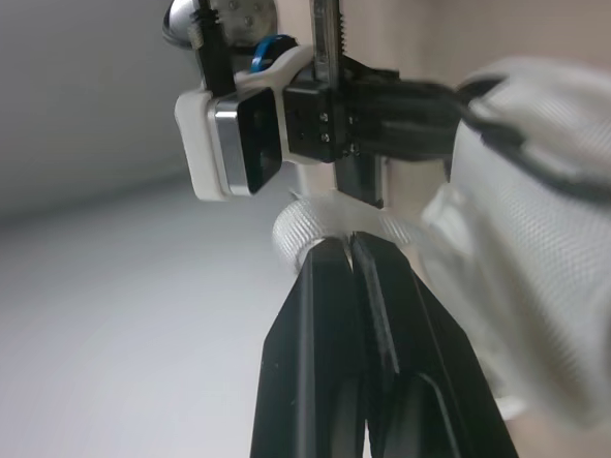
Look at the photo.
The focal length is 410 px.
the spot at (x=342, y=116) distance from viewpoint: 7.6in.
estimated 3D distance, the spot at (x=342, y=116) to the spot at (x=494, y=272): 4.3in.
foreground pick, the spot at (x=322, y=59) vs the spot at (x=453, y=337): The spot at (x=453, y=337).
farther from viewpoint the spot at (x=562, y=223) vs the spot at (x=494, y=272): The spot at (x=494, y=272).
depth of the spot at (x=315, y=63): 7.4in.
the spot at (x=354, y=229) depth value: 3.9in.
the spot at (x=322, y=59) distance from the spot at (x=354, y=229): 4.5in.
